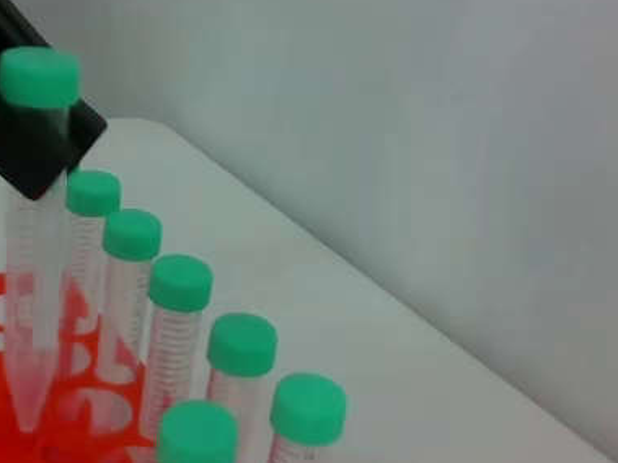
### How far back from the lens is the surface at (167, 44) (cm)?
about 71.9 centimeters

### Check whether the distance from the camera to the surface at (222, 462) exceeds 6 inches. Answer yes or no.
yes

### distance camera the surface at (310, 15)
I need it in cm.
about 59.2 centimeters

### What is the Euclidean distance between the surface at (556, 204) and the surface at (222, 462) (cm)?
about 27.1 centimeters

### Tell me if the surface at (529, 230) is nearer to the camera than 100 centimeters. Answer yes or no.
yes

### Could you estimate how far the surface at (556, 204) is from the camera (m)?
about 0.476 meters

